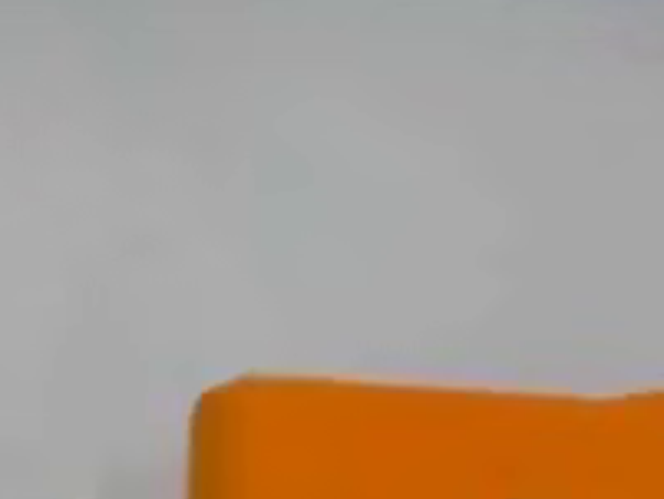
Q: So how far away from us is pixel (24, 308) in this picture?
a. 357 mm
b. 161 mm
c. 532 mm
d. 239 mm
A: a
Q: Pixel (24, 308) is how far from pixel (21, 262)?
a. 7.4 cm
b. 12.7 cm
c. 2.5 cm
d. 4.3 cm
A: c
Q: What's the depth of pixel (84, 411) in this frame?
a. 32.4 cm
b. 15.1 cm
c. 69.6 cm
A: a
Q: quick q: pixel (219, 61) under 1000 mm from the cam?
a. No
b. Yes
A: b
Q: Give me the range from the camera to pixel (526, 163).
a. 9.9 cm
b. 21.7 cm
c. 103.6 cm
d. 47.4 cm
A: d
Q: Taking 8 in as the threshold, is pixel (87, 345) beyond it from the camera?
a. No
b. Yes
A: b
